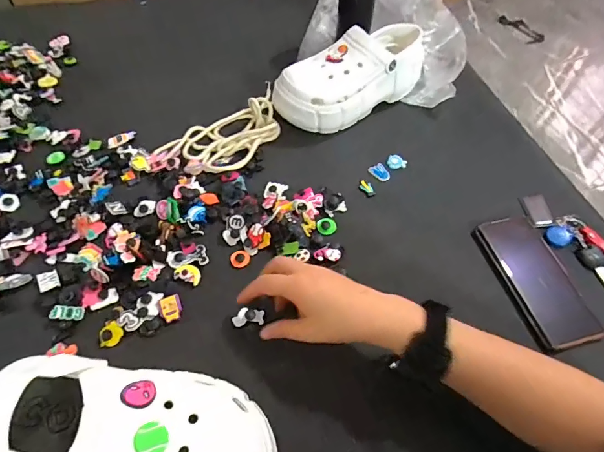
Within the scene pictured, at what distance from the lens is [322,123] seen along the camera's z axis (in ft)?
1.835

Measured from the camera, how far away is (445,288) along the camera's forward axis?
1.609 ft

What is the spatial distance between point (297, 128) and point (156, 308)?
0.330m

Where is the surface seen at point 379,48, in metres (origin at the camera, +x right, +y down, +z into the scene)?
(0.108, -0.247, 0.529)

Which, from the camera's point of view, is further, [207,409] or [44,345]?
[44,345]

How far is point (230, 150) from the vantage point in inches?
21.63

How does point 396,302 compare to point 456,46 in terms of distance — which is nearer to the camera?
point 396,302

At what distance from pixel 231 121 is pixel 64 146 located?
0.806 feet

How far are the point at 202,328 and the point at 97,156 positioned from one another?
309 millimetres

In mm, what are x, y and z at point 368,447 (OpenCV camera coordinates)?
(64, 212, 365)

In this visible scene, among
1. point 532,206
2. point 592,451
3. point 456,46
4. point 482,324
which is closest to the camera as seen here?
point 592,451

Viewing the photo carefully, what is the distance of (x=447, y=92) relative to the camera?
585mm

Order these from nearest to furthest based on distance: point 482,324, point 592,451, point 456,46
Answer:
point 592,451 → point 482,324 → point 456,46

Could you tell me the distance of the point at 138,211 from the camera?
49.3 centimetres

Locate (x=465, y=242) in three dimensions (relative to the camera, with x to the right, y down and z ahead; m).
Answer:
(0.209, 0.021, 0.488)

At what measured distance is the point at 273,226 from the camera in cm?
46.9

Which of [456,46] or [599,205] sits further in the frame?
[599,205]

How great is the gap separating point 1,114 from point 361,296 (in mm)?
608

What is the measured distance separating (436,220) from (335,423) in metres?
0.291

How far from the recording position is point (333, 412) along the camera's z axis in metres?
0.372

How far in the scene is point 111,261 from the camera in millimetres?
429

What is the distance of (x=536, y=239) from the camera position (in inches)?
18.26

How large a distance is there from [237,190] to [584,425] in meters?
0.419
